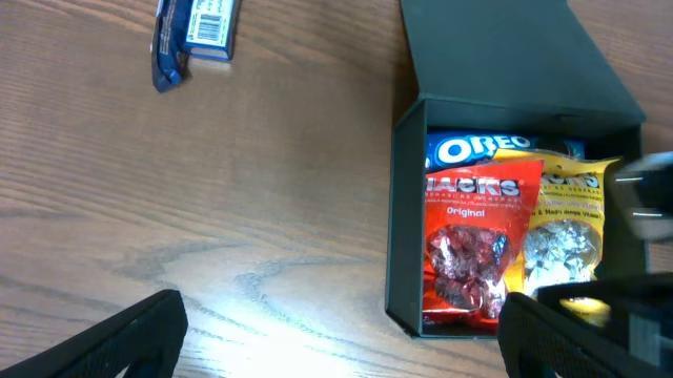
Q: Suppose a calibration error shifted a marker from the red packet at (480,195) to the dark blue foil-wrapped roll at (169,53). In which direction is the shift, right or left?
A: Left.
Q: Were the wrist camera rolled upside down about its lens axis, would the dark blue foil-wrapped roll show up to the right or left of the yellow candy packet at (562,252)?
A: Right.
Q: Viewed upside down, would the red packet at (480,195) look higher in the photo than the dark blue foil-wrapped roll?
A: Yes.
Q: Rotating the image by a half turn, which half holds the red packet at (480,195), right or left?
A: Left.
